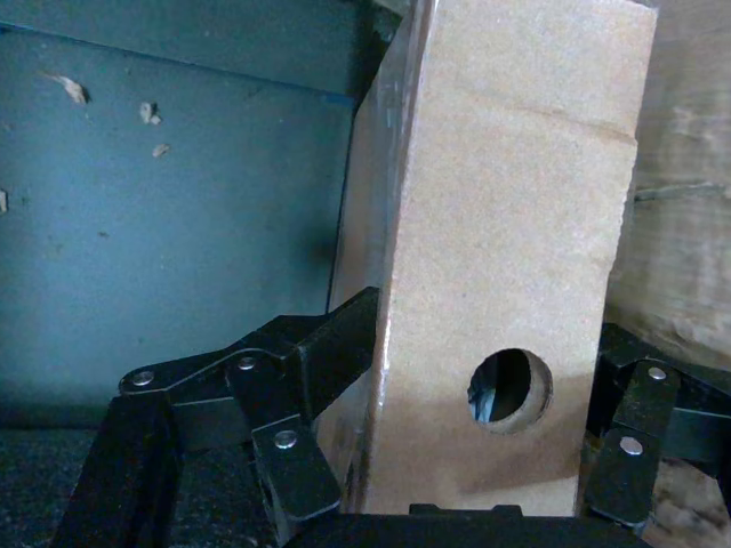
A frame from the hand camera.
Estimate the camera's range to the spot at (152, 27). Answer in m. Measured from the camera, the spot at (152, 27) is 0.233 meters away.
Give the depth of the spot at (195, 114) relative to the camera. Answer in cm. The range from the camera to the spot at (195, 114) is 24.9 centimeters.
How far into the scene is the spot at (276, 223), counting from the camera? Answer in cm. The spot at (276, 223) sits 26.9 centimeters from the camera.
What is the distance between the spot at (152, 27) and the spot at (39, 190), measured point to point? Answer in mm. Taking depth into account, the spot at (152, 27) and the spot at (39, 190) are 92 millimeters apart.
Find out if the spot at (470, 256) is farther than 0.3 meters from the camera nope
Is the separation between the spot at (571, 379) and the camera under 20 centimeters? yep
